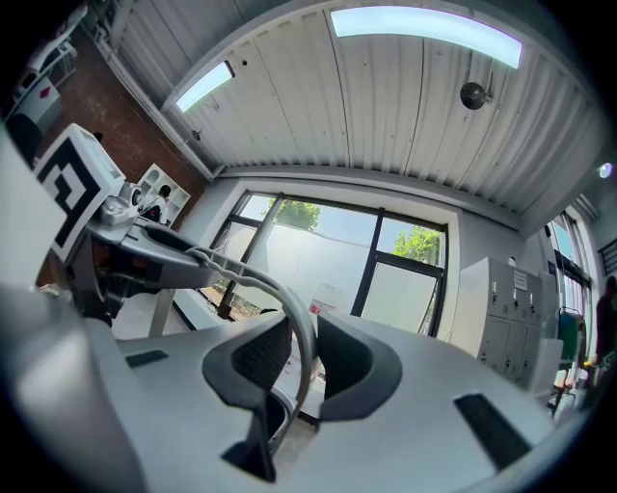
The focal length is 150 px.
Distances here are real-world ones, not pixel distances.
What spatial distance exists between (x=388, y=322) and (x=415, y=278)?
1.941ft

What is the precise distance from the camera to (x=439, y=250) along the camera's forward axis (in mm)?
1463

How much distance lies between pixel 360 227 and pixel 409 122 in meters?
1.354

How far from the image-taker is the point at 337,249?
1.859 m

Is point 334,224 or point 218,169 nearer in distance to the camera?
point 334,224

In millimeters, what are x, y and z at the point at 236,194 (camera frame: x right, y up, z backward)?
(-1398, 972, -2691)

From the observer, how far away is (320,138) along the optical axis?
158.6 cm

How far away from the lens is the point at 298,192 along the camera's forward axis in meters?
2.295

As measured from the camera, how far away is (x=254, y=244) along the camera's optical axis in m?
2.204

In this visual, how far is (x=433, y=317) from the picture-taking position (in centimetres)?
115.8

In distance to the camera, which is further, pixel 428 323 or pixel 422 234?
pixel 422 234

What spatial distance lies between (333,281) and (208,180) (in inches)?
139.59

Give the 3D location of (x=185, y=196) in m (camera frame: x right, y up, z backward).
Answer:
(-2.517, 0.947, -2.454)

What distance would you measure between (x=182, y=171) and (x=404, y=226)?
4.217 metres

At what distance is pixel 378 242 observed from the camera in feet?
5.639

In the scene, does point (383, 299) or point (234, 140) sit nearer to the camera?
point (383, 299)

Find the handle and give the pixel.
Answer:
(258, 283)

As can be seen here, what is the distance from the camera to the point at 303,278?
182.7 cm
